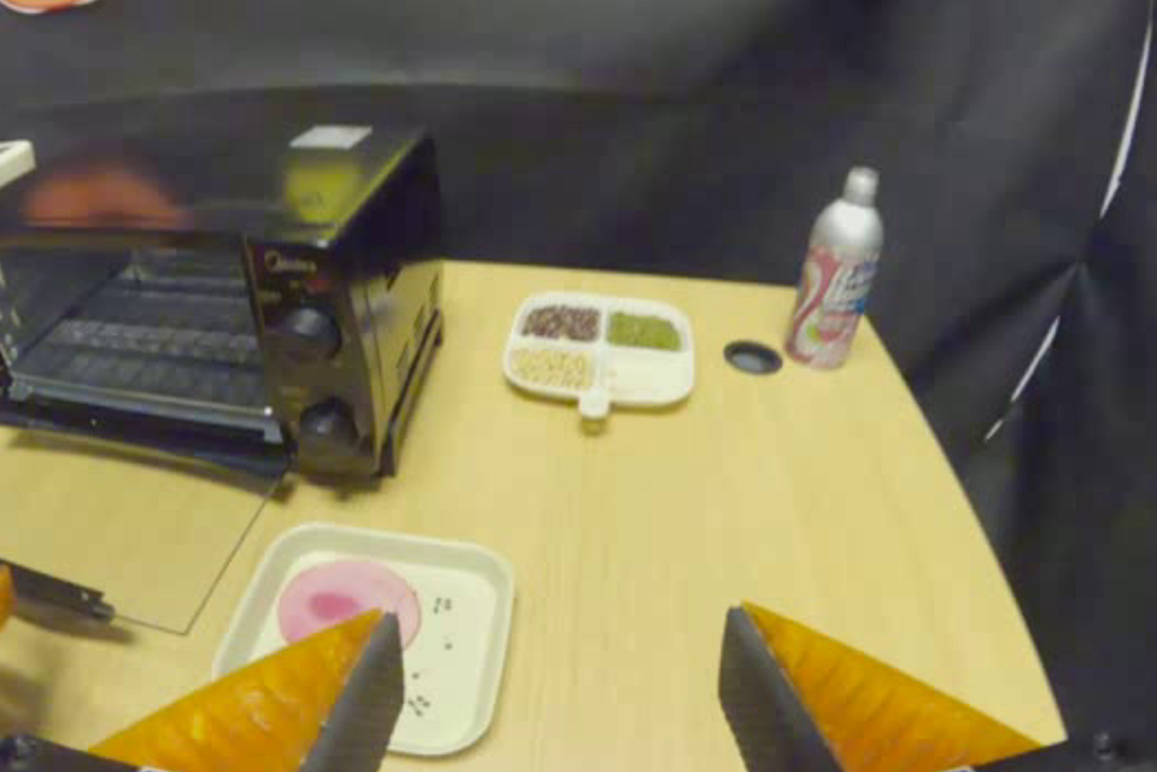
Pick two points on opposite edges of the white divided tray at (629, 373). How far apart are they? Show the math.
Actual size ~ 16.1 cm
Edge pixels: (502, 346), (695, 367)
Apparent size = sqrt((695 - 502)**2 + (367 - 346)**2) = 194 px
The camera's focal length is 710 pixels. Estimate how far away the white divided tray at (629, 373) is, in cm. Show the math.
Distance = focal length * actual size / apparent size = 710 * 16.1 / 194 = 58.9 cm
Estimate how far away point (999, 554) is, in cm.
81.5
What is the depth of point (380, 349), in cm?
41.8
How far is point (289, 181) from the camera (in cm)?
41.9
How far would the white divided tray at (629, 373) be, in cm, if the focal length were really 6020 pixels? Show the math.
Distance = focal length * actual size / apparent size = 6020 * 16.1 / 194 = 499.6 cm
